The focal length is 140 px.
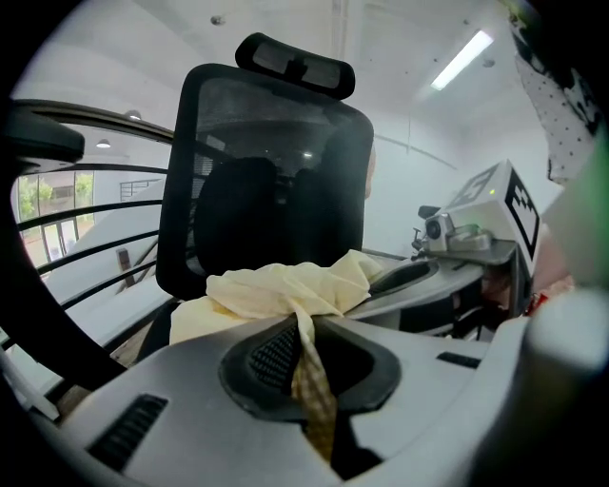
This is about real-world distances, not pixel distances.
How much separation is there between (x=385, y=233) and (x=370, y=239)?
0.32m

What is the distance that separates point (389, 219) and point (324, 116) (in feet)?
8.70

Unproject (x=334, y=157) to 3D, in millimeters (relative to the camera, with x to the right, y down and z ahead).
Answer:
(77, -210, 320)

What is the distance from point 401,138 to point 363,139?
2844 mm

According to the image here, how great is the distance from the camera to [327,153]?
0.31 m

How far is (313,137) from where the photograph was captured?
11.79 inches

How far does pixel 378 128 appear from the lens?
2.02 meters

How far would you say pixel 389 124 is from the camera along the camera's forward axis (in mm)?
1953

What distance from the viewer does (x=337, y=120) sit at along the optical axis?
0.32 m

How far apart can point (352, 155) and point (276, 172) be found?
8.41 inches

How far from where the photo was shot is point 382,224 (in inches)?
97.77

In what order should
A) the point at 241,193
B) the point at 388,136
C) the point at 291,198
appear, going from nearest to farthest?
the point at 241,193 < the point at 291,198 < the point at 388,136

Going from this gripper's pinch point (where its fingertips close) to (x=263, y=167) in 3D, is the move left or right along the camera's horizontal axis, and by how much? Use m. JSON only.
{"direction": "left", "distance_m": 0.090}

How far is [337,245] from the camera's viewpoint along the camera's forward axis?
1.124 ft

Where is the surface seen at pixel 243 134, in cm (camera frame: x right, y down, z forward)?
(-12.8, -22.8, 24.7)

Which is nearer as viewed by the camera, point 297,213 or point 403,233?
point 297,213

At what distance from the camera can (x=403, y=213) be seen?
2.37 metres

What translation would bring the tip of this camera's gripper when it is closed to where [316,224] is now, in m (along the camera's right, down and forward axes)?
(0.021, -0.094, 0.211)

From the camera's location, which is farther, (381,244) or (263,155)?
(381,244)

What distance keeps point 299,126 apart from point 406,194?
2.85 metres

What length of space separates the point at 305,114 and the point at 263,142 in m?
0.14

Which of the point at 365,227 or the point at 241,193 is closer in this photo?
the point at 241,193

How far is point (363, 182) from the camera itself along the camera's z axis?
0.35 meters

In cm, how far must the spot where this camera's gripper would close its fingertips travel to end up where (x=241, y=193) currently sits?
24.7

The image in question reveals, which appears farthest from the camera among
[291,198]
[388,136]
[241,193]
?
[388,136]

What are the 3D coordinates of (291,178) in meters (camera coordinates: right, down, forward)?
(-0.025, -0.137, 0.291)
